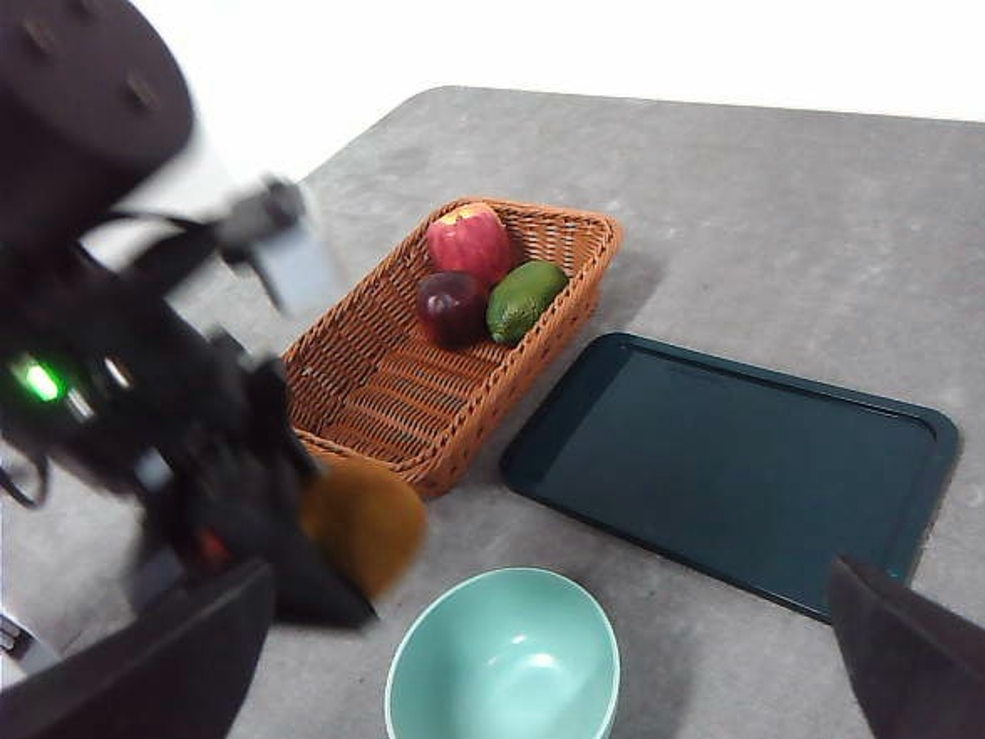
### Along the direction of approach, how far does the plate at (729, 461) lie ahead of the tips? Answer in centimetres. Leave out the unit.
34.3

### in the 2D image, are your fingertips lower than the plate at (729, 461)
yes

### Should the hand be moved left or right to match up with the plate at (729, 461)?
right

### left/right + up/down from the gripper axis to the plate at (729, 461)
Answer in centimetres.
right by 11.8, then down by 14.5

